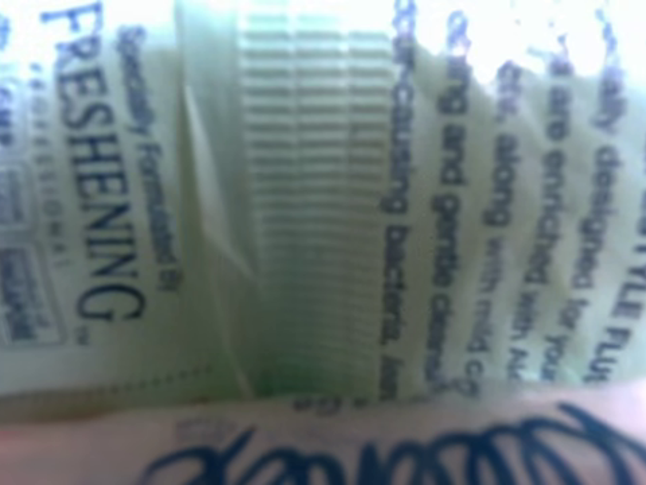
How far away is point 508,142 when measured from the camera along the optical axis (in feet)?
0.20

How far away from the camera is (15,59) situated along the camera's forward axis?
0.215ft

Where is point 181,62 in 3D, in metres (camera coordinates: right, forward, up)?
(-0.021, 0.065, 0.026)

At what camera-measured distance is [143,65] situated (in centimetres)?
6.5

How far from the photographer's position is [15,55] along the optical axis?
0.214ft

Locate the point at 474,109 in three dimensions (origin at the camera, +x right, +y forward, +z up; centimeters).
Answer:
(2.2, 6.1, 1.9)

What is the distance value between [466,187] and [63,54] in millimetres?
61

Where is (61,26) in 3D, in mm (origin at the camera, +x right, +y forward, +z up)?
(-37, 64, 31)

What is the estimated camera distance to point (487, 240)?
0.07 meters

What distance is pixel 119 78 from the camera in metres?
0.07

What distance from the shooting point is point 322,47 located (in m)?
0.06

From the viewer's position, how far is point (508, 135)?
0.202 ft

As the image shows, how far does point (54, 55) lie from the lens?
0.07 m
